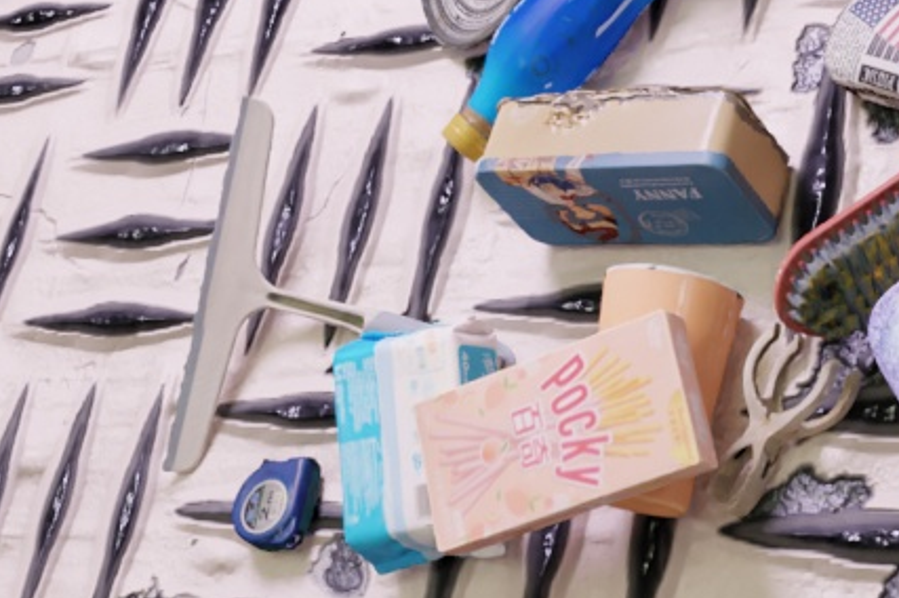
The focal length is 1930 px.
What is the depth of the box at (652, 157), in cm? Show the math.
Endpoints: (475, 169), (791, 171)
Real size ≈ 18.0 cm
Size in the image = √((791 − 475)² + (171 − 169)²) = 316 px
Depth = focal length × real size ÷ size in the image = 1930 × 18.0 ÷ 316 = 109.9 cm
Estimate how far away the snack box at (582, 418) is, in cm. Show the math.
Endpoints: (423, 474), (698, 382)
Real size ≈ 15.0 cm
Size in the image = √((698 − 423)² + (474 − 382)²) = 290 px
Depth = focal length × real size ÷ size in the image = 1930 × 15.0 ÷ 290 = 99.8 cm
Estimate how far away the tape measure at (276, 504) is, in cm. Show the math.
Endpoints: (276, 459), (276, 551)
Real size ≈ 5.6 cm
Size in the image = 551 − 459 = 92 px
Depth = focal length × real size ÷ size in the image = 1930 × 5.6 ÷ 92 = 117.5 cm
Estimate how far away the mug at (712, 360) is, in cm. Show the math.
Endpoints: (675, 267), (637, 513)
Real size ≈ 13.4 cm
Size in the image = √((675 − 637)² + (513 − 267)²) = 249 px
Depth = focal length × real size ÷ size in the image = 1930 × 13.4 ÷ 249 = 103.9 cm
